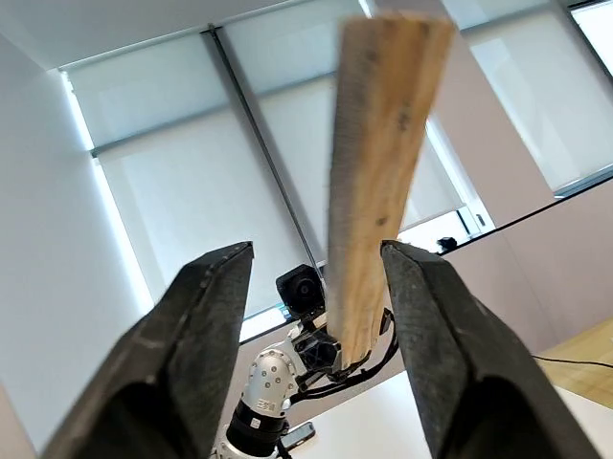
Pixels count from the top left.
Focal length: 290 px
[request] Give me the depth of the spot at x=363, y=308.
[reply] 168 millimetres or so.
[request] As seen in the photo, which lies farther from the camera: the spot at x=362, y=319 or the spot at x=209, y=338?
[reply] The spot at x=362, y=319, by depth.
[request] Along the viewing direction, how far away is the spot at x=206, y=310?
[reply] Its depth is about 66 millimetres.
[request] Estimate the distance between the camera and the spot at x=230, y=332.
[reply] Maybe 81 millimetres.
